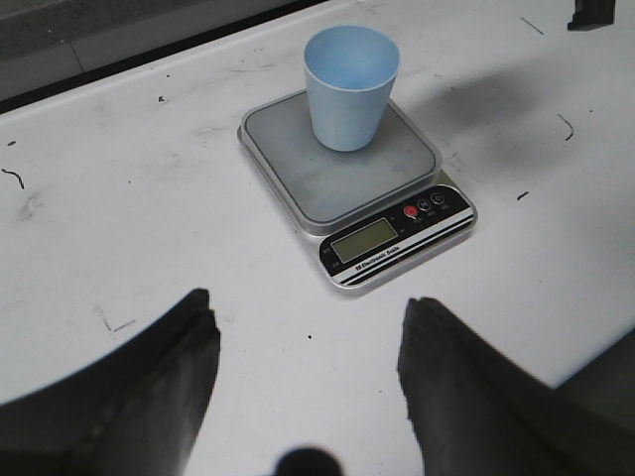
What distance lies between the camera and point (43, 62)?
488mm

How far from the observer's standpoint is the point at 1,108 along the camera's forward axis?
49.8 centimetres

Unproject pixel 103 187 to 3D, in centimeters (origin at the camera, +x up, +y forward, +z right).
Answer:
(2.6, 44.8, -19.7)

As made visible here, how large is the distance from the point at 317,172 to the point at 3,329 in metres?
0.273

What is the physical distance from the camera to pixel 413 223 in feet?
1.345

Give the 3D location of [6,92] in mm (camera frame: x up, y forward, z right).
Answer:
(124, 492, -313)

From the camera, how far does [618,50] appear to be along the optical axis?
0.576 m

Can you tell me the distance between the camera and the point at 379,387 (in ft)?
1.168

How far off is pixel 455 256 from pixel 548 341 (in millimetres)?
95

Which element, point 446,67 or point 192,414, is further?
point 446,67

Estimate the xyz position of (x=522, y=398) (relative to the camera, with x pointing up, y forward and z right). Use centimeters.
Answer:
(-2.8, 7.6, 3.2)

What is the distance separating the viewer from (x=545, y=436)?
0.066m

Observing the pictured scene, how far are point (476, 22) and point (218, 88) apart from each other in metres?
0.325

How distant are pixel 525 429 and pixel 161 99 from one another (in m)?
0.507

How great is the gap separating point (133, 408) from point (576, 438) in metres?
0.062

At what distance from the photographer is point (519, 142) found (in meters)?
0.492

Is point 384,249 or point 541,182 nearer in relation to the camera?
point 384,249

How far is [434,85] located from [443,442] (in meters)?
0.488

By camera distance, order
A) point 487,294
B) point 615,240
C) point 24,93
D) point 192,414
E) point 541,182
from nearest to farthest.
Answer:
1. point 192,414
2. point 487,294
3. point 615,240
4. point 541,182
5. point 24,93

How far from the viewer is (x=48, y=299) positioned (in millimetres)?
387

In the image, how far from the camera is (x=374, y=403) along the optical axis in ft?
1.148

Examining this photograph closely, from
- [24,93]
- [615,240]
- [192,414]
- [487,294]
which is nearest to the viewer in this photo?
[192,414]

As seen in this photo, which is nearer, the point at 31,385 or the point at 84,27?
the point at 31,385
